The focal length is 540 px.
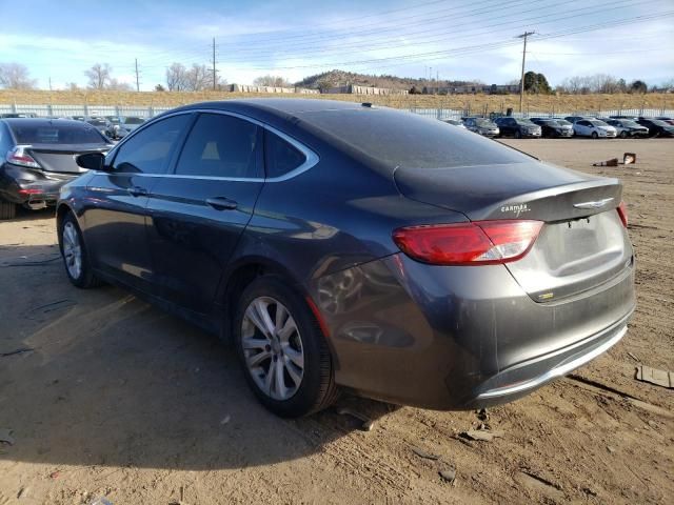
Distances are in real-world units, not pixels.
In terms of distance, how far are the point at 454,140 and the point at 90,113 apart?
58714 mm

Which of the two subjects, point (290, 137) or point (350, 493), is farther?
point (290, 137)

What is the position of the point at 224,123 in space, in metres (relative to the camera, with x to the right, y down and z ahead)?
(-0.73, -0.84, 3.54)

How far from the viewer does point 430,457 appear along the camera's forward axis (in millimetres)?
2668

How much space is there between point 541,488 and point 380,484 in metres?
0.72

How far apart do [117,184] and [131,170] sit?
181mm

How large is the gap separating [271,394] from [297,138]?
56.0 inches

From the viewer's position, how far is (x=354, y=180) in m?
2.62

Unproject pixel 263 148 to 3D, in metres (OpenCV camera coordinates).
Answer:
(-0.43, -0.60, 3.16)

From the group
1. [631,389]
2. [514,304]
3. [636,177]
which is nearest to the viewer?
[514,304]

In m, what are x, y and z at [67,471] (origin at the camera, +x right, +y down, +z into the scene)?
(-1.28, 1.05, 2.59)

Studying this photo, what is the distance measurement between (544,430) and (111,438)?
2.27 metres

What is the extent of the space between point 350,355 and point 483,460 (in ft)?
2.77

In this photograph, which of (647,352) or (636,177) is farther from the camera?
(636,177)

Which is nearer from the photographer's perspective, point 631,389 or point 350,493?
point 350,493

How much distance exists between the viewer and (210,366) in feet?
11.9

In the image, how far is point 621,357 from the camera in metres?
3.65

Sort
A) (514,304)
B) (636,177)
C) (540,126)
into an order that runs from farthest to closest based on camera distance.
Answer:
(540,126)
(636,177)
(514,304)

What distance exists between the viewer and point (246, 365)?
3174 millimetres

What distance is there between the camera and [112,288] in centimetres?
524

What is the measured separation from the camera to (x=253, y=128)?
3295 millimetres

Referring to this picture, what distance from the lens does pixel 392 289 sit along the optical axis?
91.8 inches

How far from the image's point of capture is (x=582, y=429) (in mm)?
2854
